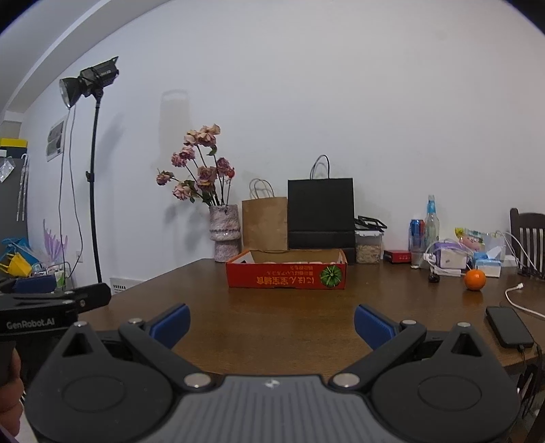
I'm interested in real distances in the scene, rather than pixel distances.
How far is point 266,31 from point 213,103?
19.50 inches

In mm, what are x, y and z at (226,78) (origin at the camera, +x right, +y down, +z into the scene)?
(-238, -840, 1055)

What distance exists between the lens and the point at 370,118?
3.056 ft

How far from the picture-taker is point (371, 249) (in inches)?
36.06

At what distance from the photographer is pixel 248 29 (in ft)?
3.222

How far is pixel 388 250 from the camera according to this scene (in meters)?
0.940

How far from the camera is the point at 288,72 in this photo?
3.218 ft

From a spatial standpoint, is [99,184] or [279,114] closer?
[279,114]

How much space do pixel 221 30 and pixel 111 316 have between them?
4.818ft

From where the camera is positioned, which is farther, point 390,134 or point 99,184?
point 99,184

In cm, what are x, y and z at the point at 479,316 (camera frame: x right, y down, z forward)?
(42.5, 14.5, 38.1)

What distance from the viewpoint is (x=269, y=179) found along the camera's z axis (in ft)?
3.536

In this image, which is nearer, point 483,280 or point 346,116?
point 483,280

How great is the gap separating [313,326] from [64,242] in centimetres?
210.4

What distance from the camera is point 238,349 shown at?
1.239 ft

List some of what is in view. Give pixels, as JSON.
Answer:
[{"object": "phone", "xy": [509, 325]}]

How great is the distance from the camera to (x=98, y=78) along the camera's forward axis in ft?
2.609

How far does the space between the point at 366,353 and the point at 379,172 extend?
2.722ft
